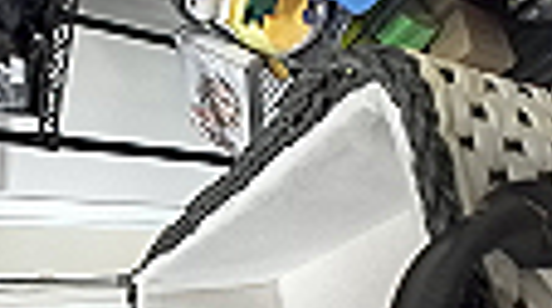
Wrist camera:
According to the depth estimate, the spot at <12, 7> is 0.618 m from the camera.
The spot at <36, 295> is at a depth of 2.682 m.
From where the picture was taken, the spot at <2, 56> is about 0.634 m away.
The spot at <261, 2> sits 0.628 m from the camera.
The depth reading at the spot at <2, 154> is 1.547 m.
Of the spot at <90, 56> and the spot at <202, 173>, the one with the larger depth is the spot at <202, 173>.
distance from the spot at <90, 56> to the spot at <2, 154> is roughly 0.655 m
